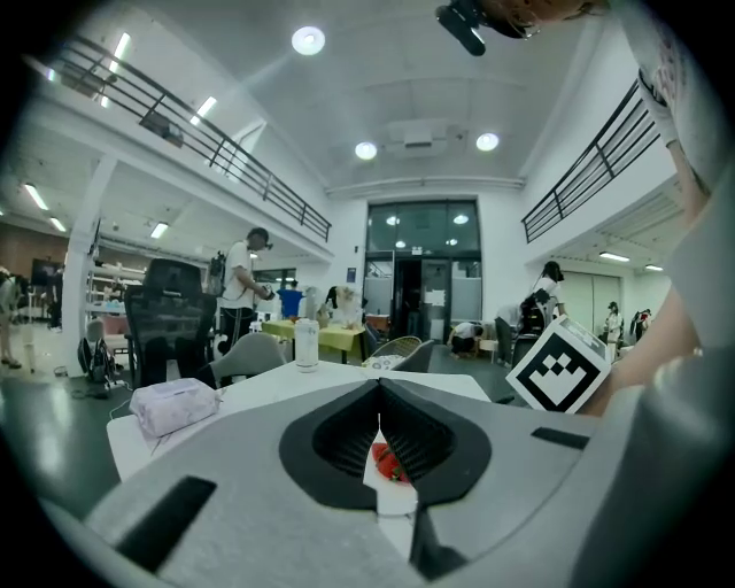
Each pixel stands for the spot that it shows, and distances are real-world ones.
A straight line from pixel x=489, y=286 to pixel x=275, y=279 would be 7.7 metres long.
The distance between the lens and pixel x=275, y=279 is 6.6 metres.
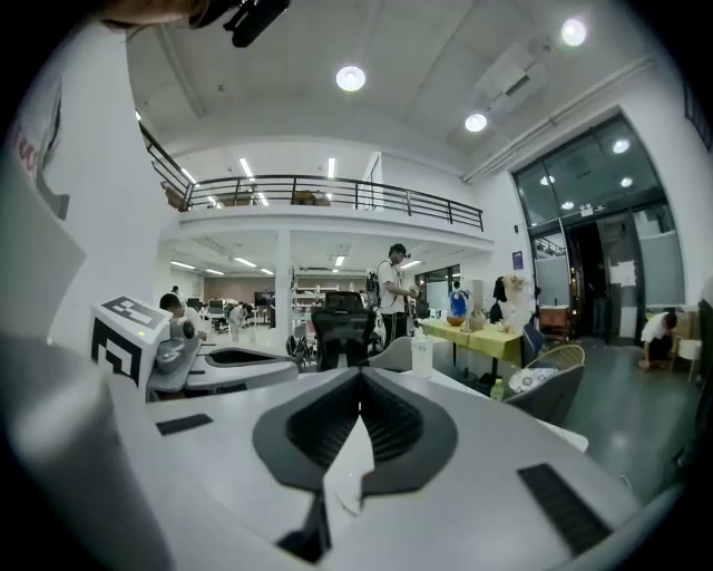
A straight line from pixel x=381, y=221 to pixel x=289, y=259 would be 2.1 metres long.
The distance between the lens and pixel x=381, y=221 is 3.5 metres.
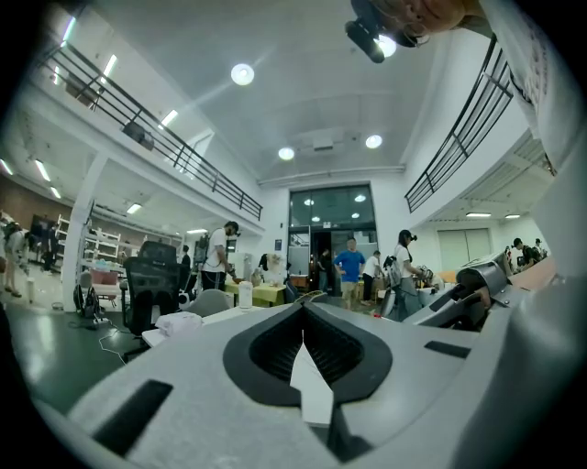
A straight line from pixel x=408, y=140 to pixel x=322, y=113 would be 3.4 metres long.
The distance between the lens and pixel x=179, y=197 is 2.7 metres.
